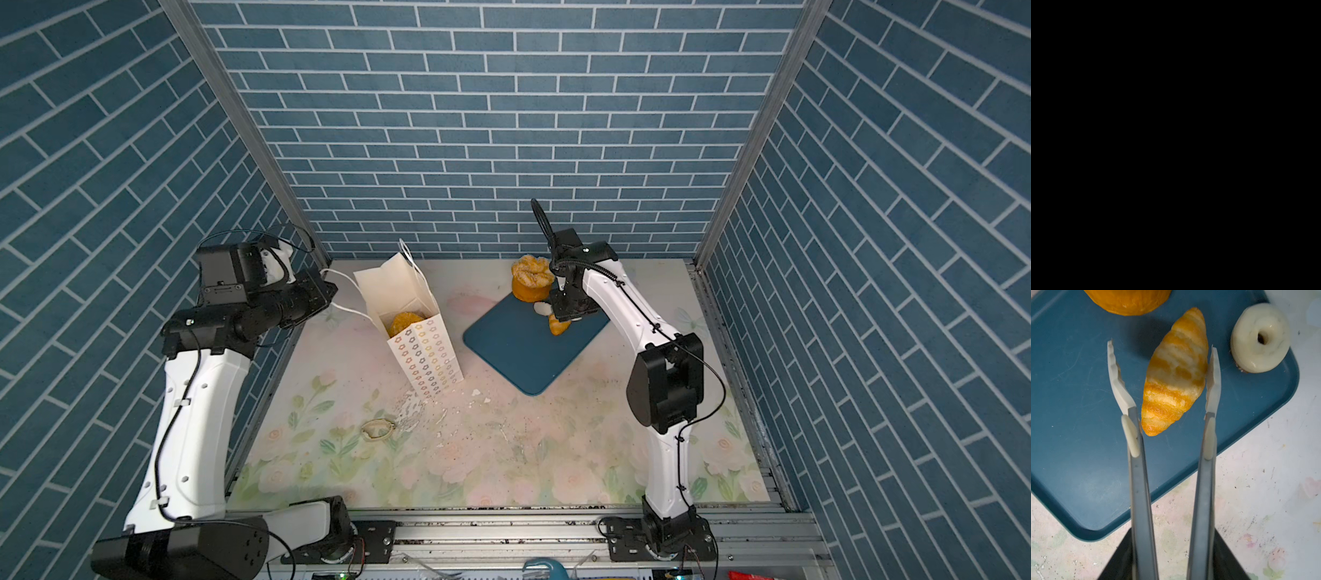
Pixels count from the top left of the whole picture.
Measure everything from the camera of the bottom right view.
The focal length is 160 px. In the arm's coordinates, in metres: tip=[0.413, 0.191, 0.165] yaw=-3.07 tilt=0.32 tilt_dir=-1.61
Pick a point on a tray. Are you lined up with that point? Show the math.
Tray: at (1034, 390)
Going straight down, the gripper lands at: (1164, 464)
Gap right in the picture ≈ -0.166 m
Gap up in the picture ≈ 0.094 m
Picture right, in the arm's axes = (cos(yaw), sin(yaw)) = (cos(-3.07), sin(-3.07)) = (-0.997, -0.072)
Picture up, in the arm's axes = (-sin(yaw), cos(yaw)) = (0.072, -0.997)
Move = gap right × picture right + gap up × picture up = -0.166 × (-0.997, -0.072) + 0.094 × (0.072, -0.997) = (0.172, -0.082) m
Goal = tip + move = (0.413, 0.191) + (0.172, -0.082) = (0.585, 0.109) m
Length of the move = √(0.172² + (-0.082)²) = 0.191 m
Lined up (within 0.02 m)? 0.191 ≥ 0.02, so no
